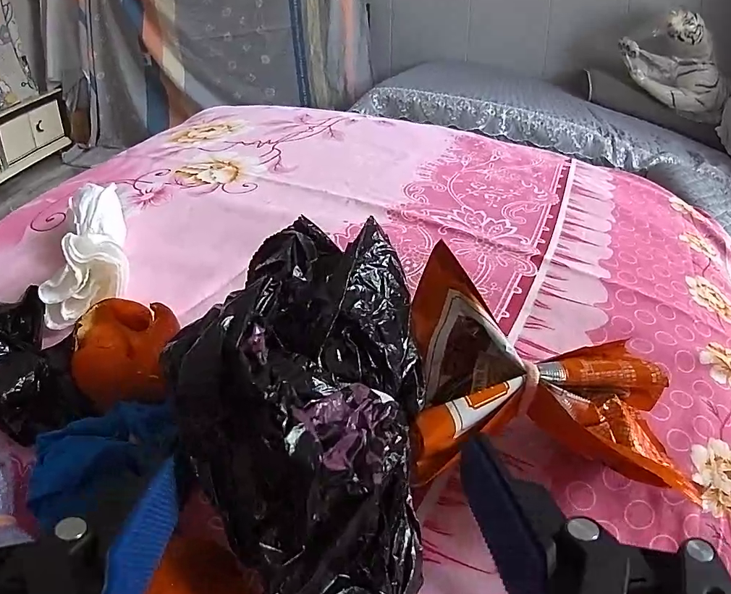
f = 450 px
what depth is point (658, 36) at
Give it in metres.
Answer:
1.360m
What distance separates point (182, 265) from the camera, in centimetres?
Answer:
27.9cm
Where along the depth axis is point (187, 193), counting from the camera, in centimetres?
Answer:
36.5cm
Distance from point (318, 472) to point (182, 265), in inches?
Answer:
9.0in
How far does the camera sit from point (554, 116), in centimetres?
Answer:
122.4cm
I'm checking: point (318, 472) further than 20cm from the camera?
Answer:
no
